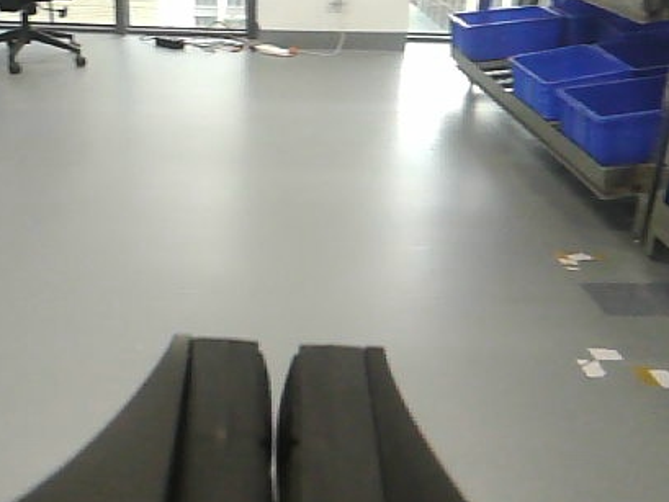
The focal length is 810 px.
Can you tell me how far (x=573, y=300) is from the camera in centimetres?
219.1

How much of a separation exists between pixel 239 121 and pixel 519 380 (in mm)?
1915

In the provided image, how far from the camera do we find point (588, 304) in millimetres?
2178

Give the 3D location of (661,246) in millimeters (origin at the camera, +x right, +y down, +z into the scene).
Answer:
(965, -17, 2535)

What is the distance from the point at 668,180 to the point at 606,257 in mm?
280

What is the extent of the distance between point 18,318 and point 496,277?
125.7 centimetres

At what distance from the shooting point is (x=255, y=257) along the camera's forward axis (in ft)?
7.448

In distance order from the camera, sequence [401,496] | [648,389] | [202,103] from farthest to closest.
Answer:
[202,103]
[648,389]
[401,496]

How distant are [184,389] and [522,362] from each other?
187.4 cm

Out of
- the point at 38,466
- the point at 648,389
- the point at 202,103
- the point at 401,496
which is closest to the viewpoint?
the point at 401,496

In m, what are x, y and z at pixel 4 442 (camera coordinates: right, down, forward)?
(-0.622, 0.362, 1.501)

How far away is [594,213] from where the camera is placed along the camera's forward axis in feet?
8.982

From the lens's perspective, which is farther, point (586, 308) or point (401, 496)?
point (586, 308)

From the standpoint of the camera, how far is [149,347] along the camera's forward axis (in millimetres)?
1819

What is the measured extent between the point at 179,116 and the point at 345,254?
1.404 m

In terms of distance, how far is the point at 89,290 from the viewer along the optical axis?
2028 millimetres

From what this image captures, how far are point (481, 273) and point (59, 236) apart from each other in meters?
1.201

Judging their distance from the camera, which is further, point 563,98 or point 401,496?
point 563,98

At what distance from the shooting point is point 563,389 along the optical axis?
1.824 metres

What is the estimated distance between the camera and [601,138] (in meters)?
2.505

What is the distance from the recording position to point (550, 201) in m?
2.802

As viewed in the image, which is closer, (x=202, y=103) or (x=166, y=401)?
(x=166, y=401)

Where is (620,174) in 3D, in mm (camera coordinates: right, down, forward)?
(847, -232, 2519)
